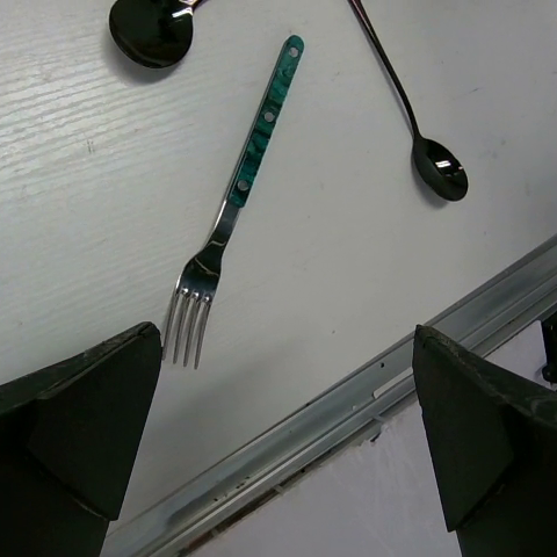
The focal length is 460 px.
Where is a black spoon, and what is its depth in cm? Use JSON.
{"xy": [151, 29], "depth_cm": 23.1}
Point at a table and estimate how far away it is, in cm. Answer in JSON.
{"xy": [44, 151], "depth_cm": 23.0}
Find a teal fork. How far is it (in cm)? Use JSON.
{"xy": [246, 173], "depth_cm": 27.3}
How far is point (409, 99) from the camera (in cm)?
34.1
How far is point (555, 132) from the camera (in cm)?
42.9
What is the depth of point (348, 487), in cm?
33.8
